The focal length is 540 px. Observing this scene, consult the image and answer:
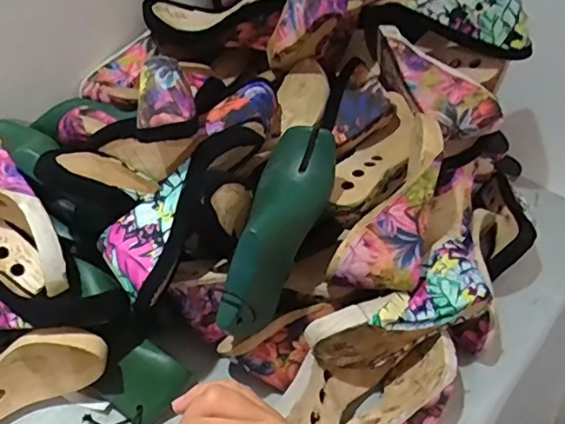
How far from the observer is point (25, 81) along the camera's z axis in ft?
2.576

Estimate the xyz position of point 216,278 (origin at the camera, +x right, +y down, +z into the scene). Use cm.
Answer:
(-7.2, 7.2, 58.3)

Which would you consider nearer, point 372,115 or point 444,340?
point 444,340

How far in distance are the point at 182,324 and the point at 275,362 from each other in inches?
4.60

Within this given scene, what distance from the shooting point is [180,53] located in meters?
0.808

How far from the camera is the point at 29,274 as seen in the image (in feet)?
1.996

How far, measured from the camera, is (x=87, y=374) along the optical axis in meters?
0.543

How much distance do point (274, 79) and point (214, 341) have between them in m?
0.383

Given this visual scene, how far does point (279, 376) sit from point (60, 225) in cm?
32.1

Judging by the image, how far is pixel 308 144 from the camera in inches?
22.37

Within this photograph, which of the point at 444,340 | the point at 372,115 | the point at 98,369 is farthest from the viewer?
the point at 372,115

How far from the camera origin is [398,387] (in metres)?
0.595

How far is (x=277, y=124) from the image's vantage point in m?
0.715

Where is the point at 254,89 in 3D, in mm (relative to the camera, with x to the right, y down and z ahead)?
(-35, -153, 677)

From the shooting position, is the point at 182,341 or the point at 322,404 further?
the point at 182,341

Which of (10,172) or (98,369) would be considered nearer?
(98,369)

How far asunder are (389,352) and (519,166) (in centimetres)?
53.1

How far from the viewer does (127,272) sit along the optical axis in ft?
1.690

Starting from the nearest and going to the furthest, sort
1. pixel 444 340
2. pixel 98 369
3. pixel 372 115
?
pixel 98 369 → pixel 444 340 → pixel 372 115

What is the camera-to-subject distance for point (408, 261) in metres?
0.577

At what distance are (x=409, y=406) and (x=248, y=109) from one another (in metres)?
0.374

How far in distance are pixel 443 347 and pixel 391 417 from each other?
0.348 feet

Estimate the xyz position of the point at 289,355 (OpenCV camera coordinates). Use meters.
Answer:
(0.007, 0.158, 0.594)
